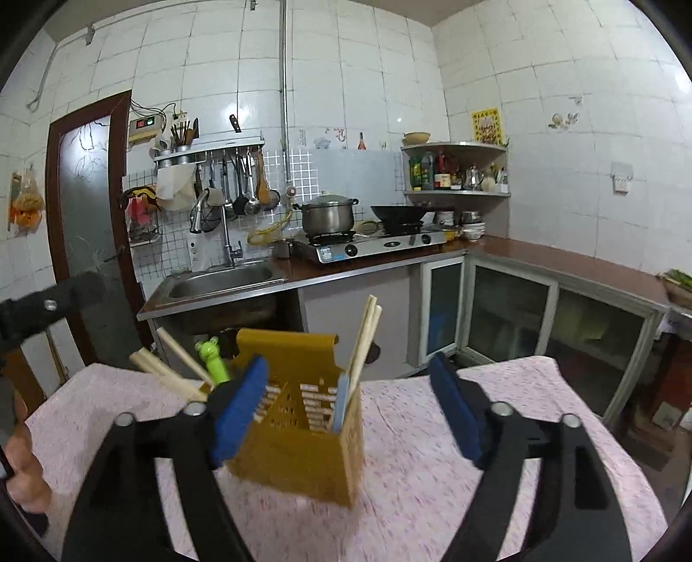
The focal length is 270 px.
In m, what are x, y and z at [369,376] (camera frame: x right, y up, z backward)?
(0.121, -0.484, -1.339)

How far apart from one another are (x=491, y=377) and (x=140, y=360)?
1.558ft

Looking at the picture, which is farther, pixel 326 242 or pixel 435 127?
pixel 435 127

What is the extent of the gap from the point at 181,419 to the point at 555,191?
6.125 ft

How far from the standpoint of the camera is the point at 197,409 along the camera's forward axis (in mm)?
71

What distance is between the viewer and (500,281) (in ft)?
3.929

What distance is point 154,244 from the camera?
3.823 ft

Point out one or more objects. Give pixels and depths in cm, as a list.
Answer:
- pink tablecloth (433, 454): 26.0 cm
- green frog-topped utensil (213, 357): 22.7 cm
- chopsticks (363, 342): 22.5 cm
- yellow perforated utensil holder (299, 437): 17.7 cm

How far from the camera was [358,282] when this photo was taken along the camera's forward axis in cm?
115.5

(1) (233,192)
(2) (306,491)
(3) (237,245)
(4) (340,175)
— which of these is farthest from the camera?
(4) (340,175)

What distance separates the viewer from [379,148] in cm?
161.1

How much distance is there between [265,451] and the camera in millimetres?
196

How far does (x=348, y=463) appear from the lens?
0.615ft

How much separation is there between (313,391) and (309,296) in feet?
2.628

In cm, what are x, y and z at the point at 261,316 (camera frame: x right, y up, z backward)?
(-34.0, -12.8, -102.0)

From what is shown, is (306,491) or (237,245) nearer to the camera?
(306,491)

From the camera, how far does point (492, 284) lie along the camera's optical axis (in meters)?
1.244

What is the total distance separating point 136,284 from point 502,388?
5.447 ft
